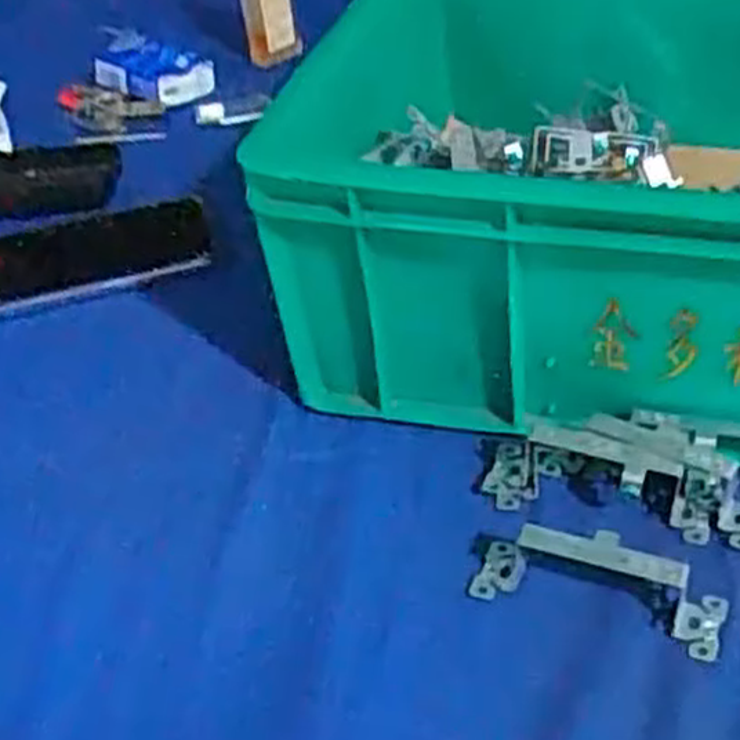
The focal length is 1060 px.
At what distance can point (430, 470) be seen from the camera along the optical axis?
0.51 m

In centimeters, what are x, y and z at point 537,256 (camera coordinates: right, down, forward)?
(7.1, -4.7, 43.7)

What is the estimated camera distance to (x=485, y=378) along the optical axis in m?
0.51

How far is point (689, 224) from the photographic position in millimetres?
403

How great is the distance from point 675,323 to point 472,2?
0.977 ft

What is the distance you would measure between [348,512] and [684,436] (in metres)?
0.17

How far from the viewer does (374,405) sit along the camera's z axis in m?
0.53

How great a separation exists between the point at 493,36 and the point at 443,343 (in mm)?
266

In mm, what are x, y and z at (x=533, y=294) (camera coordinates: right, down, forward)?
(72, -33, 456)

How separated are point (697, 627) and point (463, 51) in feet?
1.36

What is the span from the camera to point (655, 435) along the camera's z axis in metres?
0.47

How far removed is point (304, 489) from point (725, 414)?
213 millimetres

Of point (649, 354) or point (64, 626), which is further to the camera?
point (64, 626)

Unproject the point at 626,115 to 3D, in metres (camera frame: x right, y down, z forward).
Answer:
(0.162, -0.160, 0.656)

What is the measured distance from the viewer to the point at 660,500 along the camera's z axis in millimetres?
465

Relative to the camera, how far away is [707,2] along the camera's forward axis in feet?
2.05

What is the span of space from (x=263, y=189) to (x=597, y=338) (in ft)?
0.51

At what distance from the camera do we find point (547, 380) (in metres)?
0.49

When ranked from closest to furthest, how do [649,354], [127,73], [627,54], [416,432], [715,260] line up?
1. [715,260]
2. [649,354]
3. [416,432]
4. [627,54]
5. [127,73]

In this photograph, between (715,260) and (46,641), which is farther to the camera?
(46,641)

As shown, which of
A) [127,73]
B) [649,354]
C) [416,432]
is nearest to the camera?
[649,354]

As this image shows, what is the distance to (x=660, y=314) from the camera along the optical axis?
17.41 inches

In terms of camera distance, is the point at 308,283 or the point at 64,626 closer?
the point at 308,283
